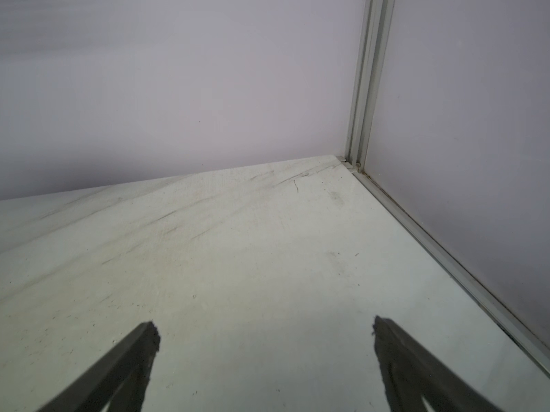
- Tell me if the spot at pixel [301, 136] is farther away than the spot at pixel [309, 291].
- Yes.
- Does the camera see the spot at pixel [397, 269] at a greater distance than the spot at pixel [149, 179]?
- No.
- From the camera, how far is the spot at pixel [381, 384]? Give it in millimetres. Reply in plain English.
- The spot at pixel [381, 384] appears at a camera distance of 182 mm.
- Check whether the distance from the camera to the spot at pixel [533, 318] is below 420 mm.
- Yes.
